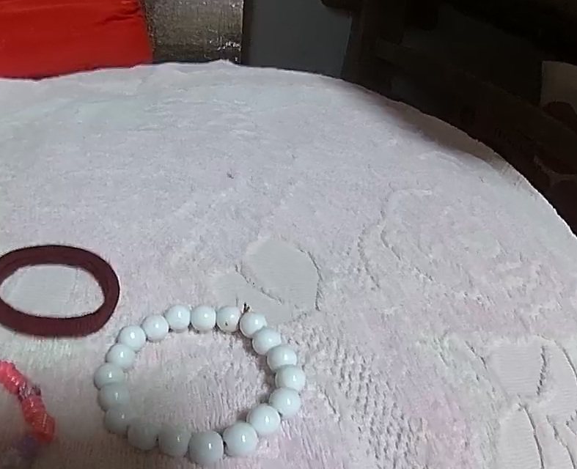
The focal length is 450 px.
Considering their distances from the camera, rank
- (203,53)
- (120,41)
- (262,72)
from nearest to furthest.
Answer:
(262,72) → (120,41) → (203,53)

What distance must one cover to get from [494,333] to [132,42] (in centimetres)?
67.6

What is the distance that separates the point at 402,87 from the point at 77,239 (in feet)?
2.866

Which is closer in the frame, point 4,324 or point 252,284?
point 4,324

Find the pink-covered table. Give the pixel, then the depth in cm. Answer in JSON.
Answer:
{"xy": [396, 199], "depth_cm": 25.7}

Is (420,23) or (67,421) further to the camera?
(420,23)

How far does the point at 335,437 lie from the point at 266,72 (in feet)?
1.502

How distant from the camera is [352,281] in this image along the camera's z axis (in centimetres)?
18.4

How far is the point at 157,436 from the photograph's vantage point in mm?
109

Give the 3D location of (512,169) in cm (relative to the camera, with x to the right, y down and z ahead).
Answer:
(21.2, -7.4, 39.0)

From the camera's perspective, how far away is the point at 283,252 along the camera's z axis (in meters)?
0.195

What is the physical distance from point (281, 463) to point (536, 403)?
0.103 metres

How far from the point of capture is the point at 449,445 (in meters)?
0.124

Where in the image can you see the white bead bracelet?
(201, 382)

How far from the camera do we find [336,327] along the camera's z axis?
160mm

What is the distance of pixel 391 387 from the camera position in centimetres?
14.0

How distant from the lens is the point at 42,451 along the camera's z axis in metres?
0.099

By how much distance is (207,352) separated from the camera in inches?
5.60

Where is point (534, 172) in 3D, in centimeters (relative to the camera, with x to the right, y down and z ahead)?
(37.7, -11.9, 61.9)
